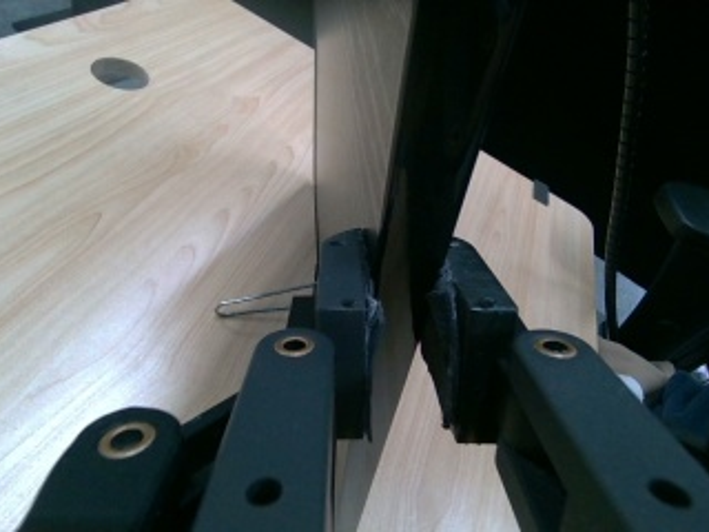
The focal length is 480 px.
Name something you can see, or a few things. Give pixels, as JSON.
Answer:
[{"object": "small wire clip", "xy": [258, 300]}]

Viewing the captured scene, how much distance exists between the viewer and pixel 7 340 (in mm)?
255

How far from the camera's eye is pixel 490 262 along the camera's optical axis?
477 millimetres

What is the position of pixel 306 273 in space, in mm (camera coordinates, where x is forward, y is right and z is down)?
(371, -37, 6)

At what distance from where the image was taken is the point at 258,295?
0.334 m

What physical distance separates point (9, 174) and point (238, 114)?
207mm

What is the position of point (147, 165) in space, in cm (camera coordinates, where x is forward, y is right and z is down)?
(37.6, -16.4, -8.0)

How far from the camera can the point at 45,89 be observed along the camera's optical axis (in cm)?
38.3

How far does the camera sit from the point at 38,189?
32.2cm

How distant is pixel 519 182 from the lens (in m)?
0.605

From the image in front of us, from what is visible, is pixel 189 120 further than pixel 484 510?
Yes

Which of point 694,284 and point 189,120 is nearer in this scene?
point 189,120

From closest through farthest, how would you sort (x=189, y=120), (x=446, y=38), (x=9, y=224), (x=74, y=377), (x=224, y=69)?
(x=446, y=38), (x=74, y=377), (x=9, y=224), (x=189, y=120), (x=224, y=69)

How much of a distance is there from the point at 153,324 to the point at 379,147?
0.822ft

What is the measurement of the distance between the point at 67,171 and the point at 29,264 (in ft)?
0.287

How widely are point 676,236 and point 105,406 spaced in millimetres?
476

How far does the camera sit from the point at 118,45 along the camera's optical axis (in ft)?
1.503

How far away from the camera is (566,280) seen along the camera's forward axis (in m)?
0.511
